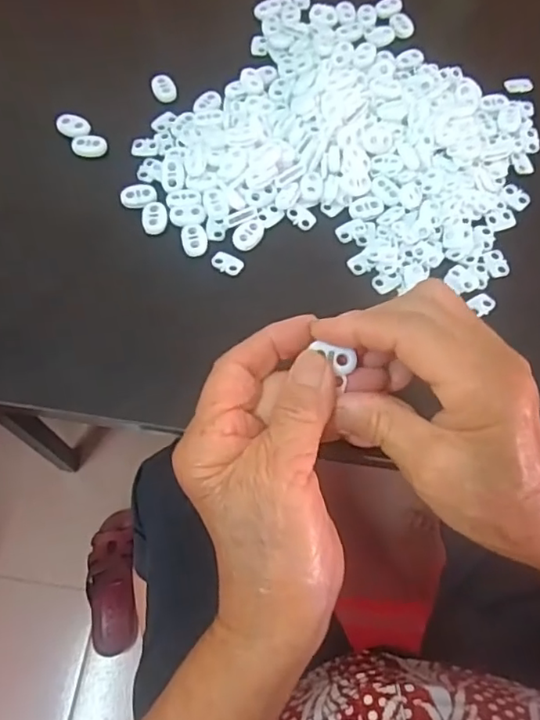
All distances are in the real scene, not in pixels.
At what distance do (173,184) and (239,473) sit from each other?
0.724ft

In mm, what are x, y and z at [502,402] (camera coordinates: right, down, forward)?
(86, 16, 210)

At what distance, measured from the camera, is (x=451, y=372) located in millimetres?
216

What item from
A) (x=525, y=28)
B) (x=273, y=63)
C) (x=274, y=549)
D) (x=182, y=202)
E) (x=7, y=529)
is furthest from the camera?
(x=7, y=529)

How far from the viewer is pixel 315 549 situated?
8.65 inches

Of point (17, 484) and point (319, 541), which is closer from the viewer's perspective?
point (319, 541)

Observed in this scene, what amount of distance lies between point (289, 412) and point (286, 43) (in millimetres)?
319

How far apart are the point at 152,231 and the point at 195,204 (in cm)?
3.2

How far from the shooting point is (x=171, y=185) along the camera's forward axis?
1.202ft

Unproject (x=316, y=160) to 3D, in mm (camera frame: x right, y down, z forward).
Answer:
(30, -129, 369)

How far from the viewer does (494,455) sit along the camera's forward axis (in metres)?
0.215

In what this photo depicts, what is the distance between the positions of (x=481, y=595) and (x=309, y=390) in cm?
33.9

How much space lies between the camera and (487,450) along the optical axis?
21.4cm

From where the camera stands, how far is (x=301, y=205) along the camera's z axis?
0.363m

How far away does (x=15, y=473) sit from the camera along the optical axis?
40.64 inches

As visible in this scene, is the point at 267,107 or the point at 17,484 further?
the point at 17,484

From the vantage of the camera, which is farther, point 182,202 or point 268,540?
point 182,202

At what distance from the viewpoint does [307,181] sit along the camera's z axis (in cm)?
36.6

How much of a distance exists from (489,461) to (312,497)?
0.224 feet

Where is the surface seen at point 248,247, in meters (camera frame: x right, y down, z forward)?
(-0.013, -0.070, 0.353)

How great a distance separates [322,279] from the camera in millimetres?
350

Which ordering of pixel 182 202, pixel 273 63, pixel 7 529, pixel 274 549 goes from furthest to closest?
pixel 7 529
pixel 273 63
pixel 182 202
pixel 274 549
